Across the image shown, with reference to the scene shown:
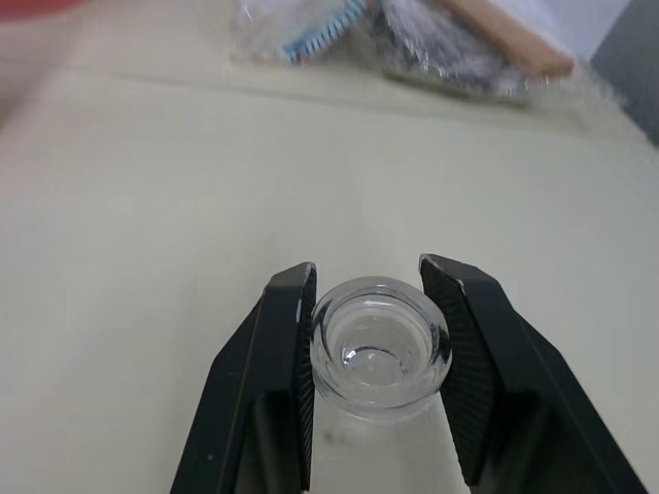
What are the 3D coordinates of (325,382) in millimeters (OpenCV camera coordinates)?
(-1, 26, 75)

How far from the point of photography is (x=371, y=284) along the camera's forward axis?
86 mm

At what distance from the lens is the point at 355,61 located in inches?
10.60

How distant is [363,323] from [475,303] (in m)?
0.024

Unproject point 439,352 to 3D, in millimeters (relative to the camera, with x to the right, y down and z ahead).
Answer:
(21, 21, 76)

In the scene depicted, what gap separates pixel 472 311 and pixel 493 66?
282mm

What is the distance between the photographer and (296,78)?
269 mm

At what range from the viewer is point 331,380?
0.075 m

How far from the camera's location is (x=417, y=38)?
0.886 feet

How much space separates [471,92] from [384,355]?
247 millimetres

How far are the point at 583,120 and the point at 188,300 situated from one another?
329 mm

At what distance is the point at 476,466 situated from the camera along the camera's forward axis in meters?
0.065

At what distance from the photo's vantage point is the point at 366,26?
244mm

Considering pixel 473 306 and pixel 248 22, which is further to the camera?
pixel 248 22

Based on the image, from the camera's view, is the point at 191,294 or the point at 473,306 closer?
the point at 473,306

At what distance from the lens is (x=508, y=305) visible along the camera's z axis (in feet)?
0.229

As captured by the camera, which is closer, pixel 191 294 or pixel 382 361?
pixel 382 361

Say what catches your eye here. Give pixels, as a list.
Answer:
- small round glass stopper [379, 346]
